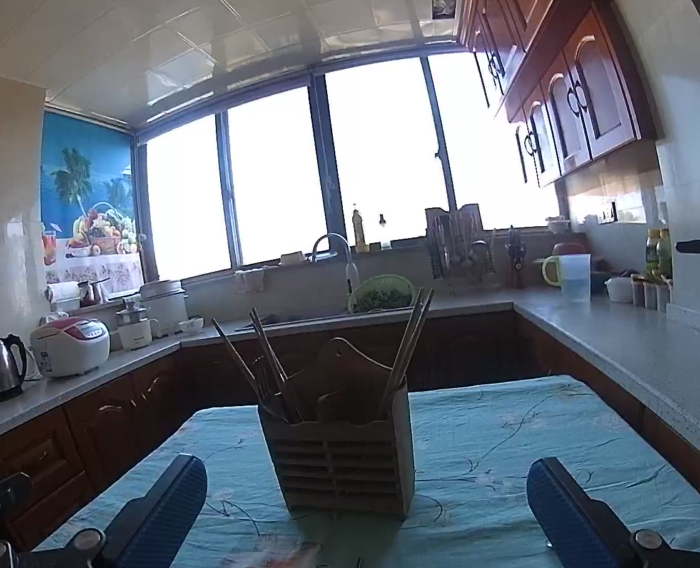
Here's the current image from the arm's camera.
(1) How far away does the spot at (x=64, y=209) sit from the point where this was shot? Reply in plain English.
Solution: 5.2 feet, roughly.
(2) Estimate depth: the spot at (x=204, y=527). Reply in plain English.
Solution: About 1.1 feet from the camera.
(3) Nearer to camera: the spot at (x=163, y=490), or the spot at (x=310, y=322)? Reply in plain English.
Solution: Pretty sure it's the spot at (x=163, y=490).
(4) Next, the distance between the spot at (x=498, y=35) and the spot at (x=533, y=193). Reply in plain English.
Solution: Around 2.9 feet.
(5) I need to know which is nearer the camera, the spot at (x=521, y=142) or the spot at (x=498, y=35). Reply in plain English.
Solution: Going with the spot at (x=498, y=35).
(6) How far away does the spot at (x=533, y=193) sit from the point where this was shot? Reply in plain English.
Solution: 6.1 feet or so.
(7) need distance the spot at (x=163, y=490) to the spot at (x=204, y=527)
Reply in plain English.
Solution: Roughly 1.2 feet in a straight line.
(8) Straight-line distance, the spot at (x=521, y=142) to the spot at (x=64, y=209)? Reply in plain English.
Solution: My estimate is 7.6 feet.
